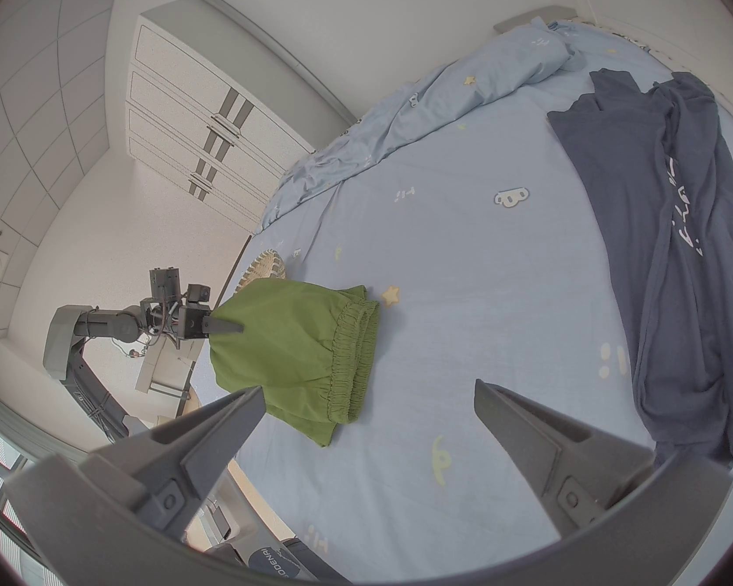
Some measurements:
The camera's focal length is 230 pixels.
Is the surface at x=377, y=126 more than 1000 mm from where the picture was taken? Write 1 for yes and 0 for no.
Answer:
0
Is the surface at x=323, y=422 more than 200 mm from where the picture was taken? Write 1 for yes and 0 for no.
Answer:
1
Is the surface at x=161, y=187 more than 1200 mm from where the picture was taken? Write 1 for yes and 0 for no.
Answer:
1
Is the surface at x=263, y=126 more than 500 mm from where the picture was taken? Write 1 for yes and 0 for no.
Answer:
1
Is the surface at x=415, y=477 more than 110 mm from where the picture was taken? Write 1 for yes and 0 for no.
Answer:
1
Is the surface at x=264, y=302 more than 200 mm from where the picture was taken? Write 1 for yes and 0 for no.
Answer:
1
